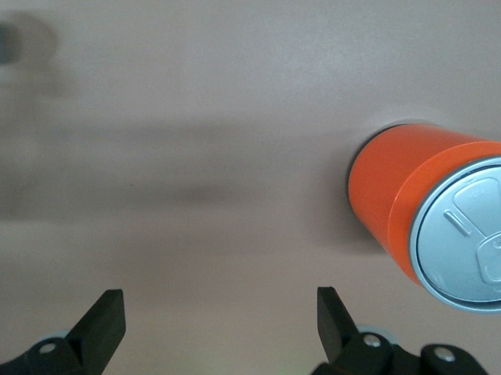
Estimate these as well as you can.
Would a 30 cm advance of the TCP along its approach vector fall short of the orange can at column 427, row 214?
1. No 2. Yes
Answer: 1
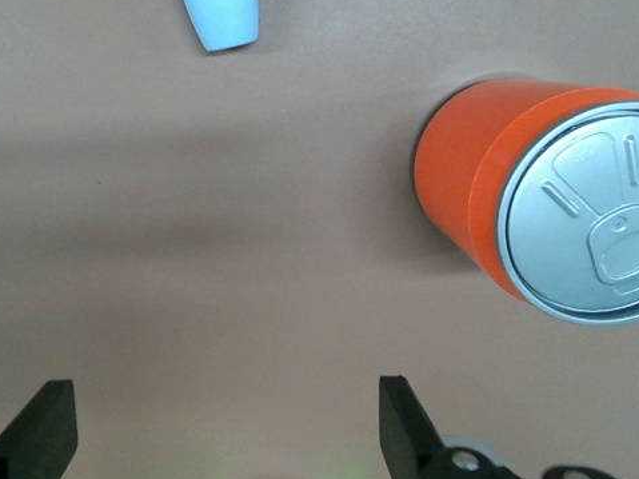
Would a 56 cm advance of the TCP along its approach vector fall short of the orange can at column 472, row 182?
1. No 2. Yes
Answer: 1
